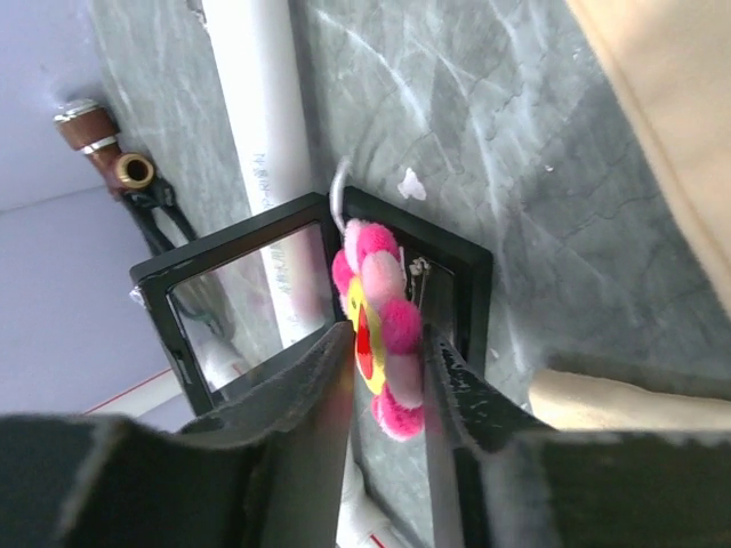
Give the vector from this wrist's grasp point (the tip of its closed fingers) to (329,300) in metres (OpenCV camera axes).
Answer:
(-0.023, -0.007, 0.066)

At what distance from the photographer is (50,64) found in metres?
0.373

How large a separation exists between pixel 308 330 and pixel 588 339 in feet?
0.411

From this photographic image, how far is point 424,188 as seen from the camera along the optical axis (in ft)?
0.503

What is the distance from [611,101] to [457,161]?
4.7 centimetres

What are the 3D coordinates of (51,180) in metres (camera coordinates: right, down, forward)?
(-0.283, -0.085, 0.472)

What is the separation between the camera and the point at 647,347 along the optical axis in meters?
0.114

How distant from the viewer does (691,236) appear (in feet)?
0.244

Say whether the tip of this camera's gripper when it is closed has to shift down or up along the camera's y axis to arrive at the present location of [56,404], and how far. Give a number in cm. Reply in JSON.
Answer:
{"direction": "down", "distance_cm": 8.9}

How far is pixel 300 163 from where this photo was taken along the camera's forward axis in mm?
180

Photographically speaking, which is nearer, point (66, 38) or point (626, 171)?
point (626, 171)

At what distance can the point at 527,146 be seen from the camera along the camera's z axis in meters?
0.117

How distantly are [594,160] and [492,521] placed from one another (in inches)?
3.34

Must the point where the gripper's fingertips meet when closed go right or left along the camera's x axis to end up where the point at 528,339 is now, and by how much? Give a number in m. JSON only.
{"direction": "right", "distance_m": 0.042}

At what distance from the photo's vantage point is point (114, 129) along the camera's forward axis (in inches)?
16.09

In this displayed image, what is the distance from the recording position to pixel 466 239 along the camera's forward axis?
0.148 metres

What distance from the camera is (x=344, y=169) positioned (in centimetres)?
18.0

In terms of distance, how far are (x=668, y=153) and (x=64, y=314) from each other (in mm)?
492

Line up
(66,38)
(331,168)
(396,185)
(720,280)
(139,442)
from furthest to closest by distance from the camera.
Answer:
(66,38), (331,168), (396,185), (720,280), (139,442)

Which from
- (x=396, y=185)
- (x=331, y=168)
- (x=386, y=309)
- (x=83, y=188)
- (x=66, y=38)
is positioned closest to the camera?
(x=386, y=309)

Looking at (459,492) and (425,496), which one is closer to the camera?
(459,492)

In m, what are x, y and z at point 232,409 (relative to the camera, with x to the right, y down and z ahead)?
(-0.022, 0.023, 0.085)

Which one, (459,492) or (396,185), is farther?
(396,185)

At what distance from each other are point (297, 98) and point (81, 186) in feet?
1.353

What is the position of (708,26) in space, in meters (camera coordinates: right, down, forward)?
(0.057, -0.041, 0.076)

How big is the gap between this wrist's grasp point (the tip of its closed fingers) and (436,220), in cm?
3.9

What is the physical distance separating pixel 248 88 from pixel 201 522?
0.463 feet
